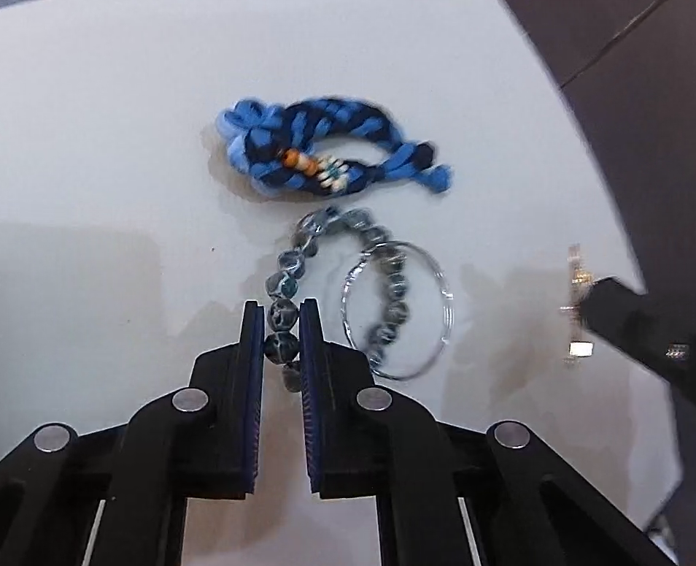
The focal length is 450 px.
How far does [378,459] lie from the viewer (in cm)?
7.6

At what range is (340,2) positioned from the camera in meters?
0.191

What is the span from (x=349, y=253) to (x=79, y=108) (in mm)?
118

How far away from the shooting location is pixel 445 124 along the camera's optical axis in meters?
0.197

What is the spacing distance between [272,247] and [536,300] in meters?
0.124

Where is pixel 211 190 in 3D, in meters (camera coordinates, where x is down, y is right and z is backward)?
(-0.033, -0.049, -0.153)

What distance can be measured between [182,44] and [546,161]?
0.189 metres

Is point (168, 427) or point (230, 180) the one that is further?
point (230, 180)

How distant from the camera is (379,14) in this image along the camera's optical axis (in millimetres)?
198

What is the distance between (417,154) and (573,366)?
128mm

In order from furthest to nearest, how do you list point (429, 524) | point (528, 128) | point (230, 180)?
1. point (528, 128)
2. point (230, 180)
3. point (429, 524)

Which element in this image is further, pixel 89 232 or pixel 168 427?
pixel 89 232

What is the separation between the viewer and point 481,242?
19.2 cm

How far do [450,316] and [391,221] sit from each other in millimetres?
45

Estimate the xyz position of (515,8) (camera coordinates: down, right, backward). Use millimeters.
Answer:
(-411, 284, -578)

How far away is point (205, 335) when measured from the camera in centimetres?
14.5

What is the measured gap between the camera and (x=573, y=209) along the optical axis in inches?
8.55

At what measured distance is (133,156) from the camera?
0.472ft

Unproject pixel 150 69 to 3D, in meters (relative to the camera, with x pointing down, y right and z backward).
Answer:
(-0.083, -0.077, -0.151)

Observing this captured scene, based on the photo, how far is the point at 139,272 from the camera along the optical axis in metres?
0.139

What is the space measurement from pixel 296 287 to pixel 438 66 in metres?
0.135

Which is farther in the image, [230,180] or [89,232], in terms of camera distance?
[230,180]

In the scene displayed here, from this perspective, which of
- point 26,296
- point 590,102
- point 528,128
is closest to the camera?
point 26,296
